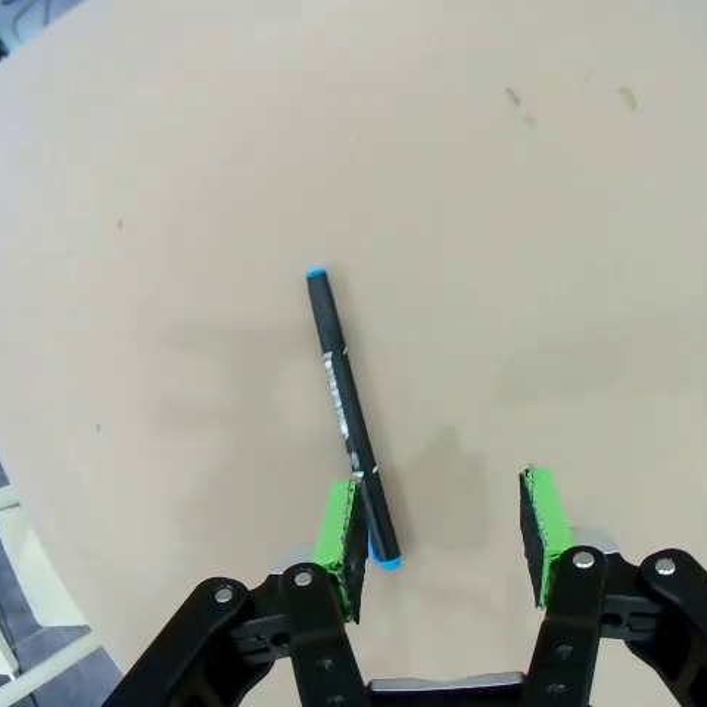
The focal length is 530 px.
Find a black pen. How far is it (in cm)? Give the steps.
Pixel: (385, 548)
Endpoints: (312, 271), (390, 569)
Span in the image = √((390 - 312)² + (569 - 271)²) = 308 px
Real span ≈ 13.5 cm
Distance = focal length · real span / span in the image = 530 · 13.5 / 308 = 23.2 cm
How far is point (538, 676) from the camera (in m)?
0.07
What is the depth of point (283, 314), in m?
0.23
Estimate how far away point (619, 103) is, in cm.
22.4
